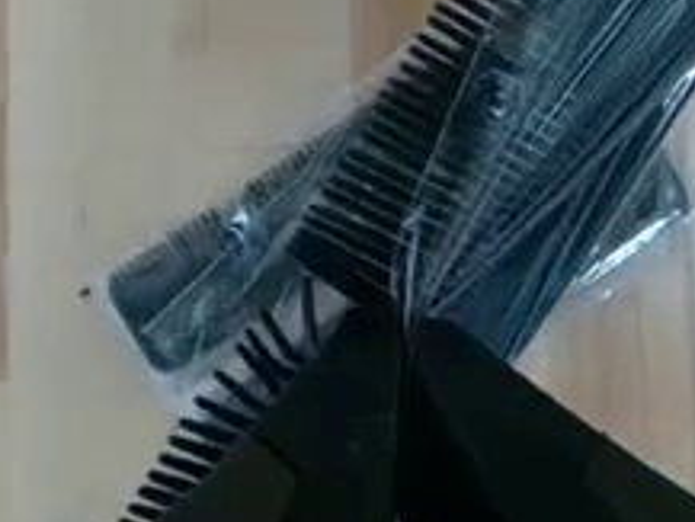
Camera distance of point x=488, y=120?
4.1 inches
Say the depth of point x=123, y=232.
10.0 inches
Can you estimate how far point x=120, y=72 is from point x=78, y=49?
0.5 inches
